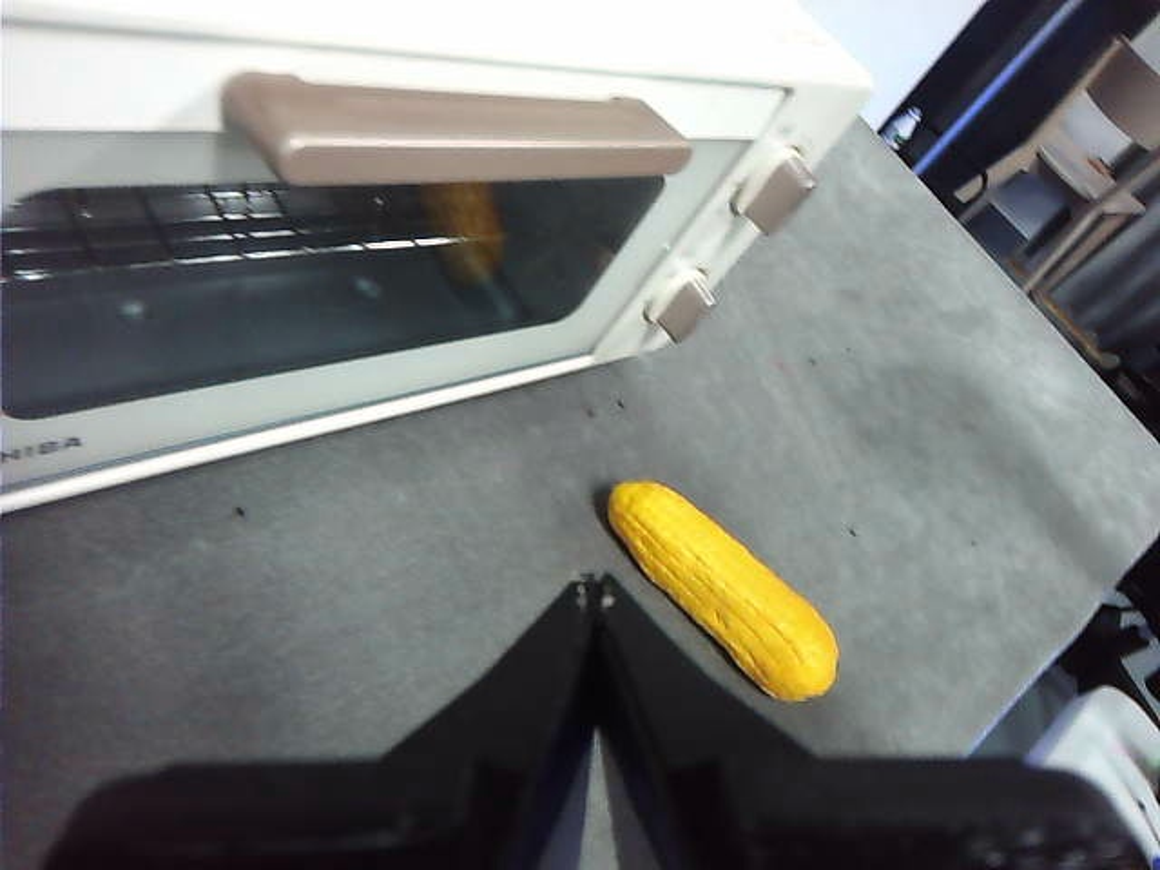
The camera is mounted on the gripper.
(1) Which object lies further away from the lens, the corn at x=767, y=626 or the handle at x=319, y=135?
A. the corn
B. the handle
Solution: A. the corn
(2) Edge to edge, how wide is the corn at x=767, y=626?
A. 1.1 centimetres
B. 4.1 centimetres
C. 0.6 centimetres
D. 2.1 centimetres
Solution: B. 4.1 centimetres
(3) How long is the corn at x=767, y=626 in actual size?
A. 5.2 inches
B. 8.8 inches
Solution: A. 5.2 inches
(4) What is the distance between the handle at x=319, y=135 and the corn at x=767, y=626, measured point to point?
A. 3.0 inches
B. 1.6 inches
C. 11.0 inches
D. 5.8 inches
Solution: C. 11.0 inches
